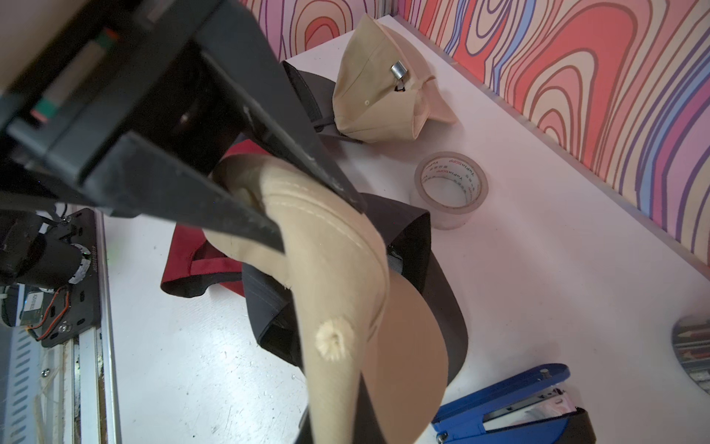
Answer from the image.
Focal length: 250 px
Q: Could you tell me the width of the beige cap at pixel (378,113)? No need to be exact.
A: 19 centimetres
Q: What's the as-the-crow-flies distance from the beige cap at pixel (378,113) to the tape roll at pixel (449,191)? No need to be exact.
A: 16 centimetres
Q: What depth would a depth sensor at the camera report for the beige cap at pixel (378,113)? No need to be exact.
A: 36 centimetres
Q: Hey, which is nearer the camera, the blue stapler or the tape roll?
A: The blue stapler
